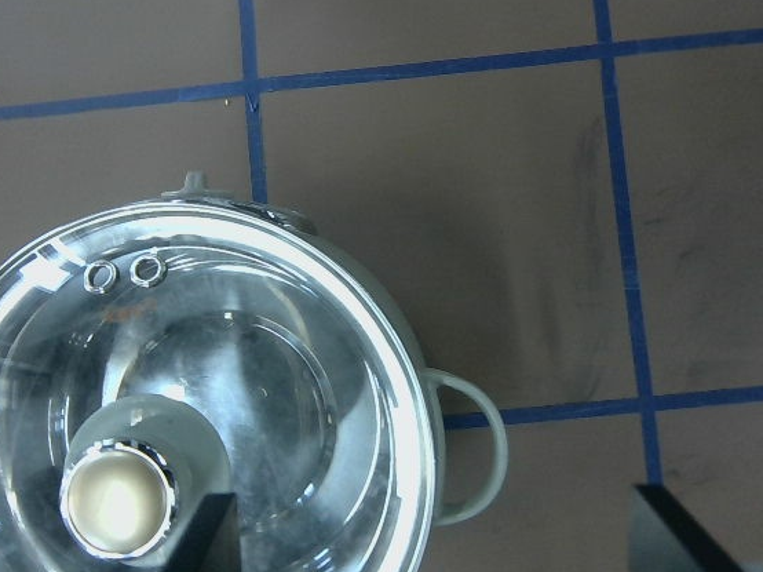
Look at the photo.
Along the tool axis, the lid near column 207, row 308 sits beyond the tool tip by 19.8 cm.
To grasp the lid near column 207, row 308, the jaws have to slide left.
